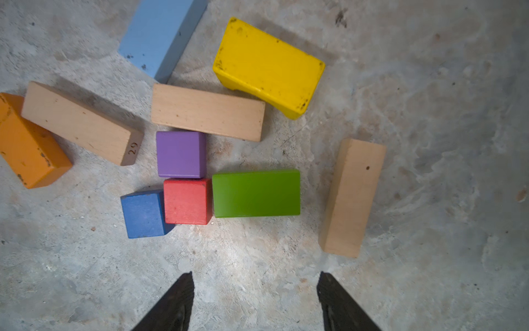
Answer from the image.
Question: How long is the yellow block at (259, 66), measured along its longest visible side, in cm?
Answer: 5.8 centimetres.

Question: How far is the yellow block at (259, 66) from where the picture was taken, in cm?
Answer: 10.4 centimetres.

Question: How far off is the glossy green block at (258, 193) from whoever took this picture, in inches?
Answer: 5.0 inches.

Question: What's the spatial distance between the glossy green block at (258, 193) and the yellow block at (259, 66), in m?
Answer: 0.073 metres.

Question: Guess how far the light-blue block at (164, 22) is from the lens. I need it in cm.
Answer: 11.5 centimetres.

